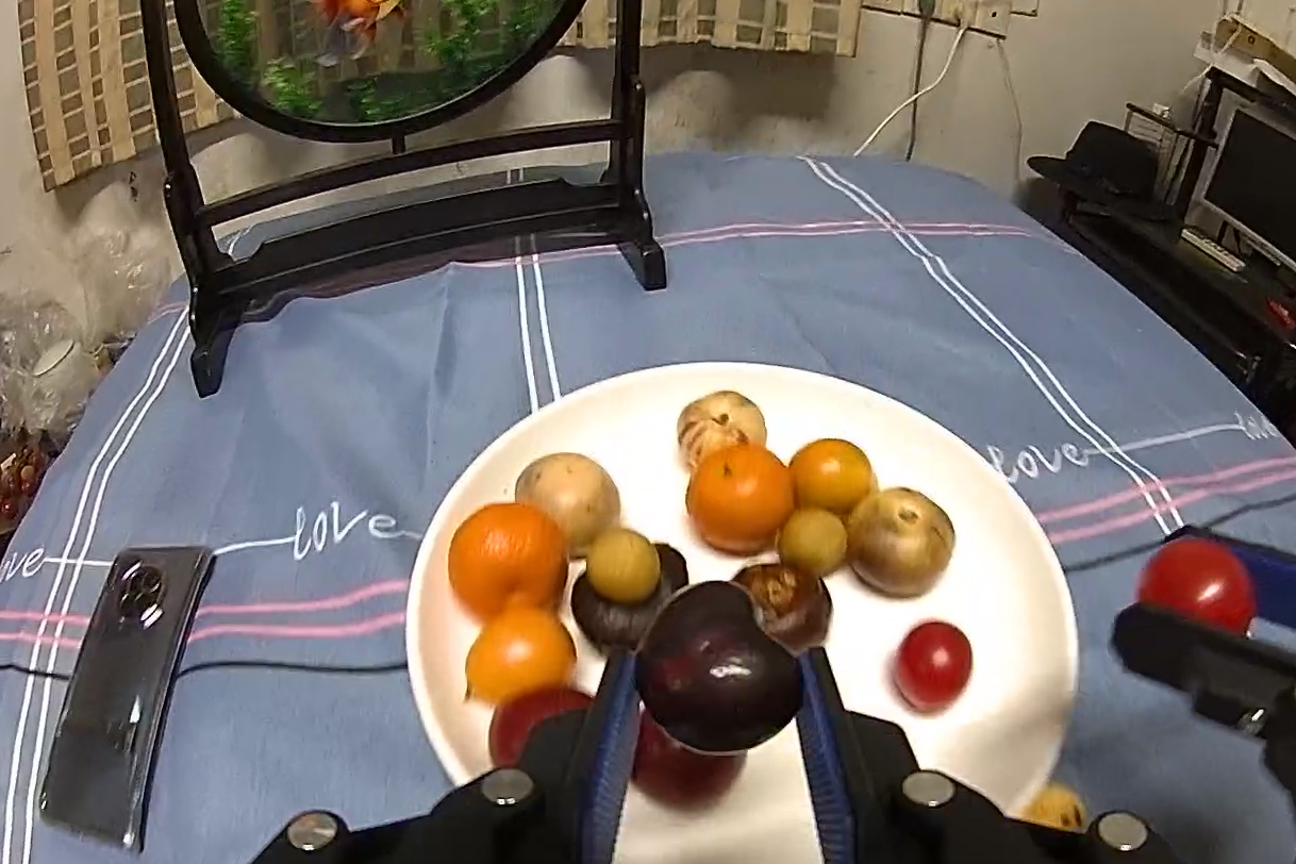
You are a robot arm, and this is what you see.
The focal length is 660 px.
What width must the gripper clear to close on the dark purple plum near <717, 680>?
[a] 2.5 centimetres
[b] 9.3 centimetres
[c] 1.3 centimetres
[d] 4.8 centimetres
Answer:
a
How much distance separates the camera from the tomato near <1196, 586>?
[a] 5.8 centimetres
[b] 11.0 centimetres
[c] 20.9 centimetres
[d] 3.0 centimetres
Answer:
b
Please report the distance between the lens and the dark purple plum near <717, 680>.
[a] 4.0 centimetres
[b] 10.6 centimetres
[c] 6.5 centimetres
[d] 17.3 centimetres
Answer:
b
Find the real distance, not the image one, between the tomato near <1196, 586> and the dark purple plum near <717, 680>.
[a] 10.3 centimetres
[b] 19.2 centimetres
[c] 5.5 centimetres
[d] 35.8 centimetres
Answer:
a
